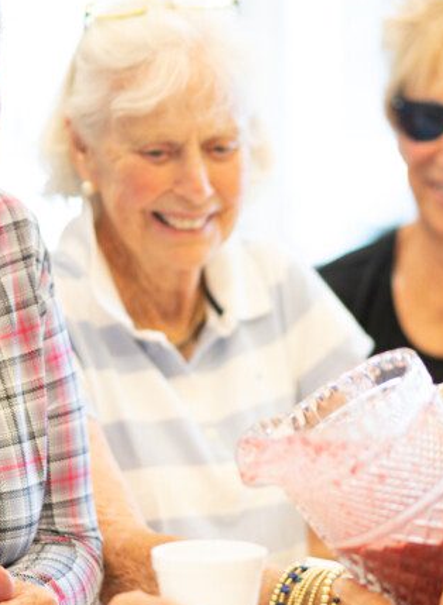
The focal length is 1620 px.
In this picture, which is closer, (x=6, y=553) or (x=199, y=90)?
(x=6, y=553)

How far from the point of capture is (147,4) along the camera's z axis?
2.71 metres

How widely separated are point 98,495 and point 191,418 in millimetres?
428

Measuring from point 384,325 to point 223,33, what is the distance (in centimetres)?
84

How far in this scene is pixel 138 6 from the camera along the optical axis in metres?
2.70

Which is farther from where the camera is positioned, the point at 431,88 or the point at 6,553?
the point at 431,88

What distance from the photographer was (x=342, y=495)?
138 centimetres

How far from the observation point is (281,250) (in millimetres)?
2846

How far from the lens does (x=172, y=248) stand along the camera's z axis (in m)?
2.67

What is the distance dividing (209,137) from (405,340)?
78cm

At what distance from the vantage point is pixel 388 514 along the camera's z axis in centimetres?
139

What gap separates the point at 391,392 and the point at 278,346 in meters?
1.35

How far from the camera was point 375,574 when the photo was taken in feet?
4.72

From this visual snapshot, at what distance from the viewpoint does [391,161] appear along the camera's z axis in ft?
18.0

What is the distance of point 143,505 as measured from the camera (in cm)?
253

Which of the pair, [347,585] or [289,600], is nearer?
[347,585]

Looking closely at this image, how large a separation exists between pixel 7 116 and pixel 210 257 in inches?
83.5

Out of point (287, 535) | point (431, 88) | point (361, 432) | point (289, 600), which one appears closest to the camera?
point (361, 432)

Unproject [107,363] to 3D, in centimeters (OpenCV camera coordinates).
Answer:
(-18, 10, 258)

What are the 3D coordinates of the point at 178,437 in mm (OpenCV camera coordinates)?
(-69, 216, 2580)

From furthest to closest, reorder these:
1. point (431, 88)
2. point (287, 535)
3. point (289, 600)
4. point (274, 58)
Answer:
point (274, 58), point (431, 88), point (287, 535), point (289, 600)

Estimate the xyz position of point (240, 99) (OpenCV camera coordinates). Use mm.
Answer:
(32, -339, 2723)

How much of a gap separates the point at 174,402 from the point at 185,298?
21cm
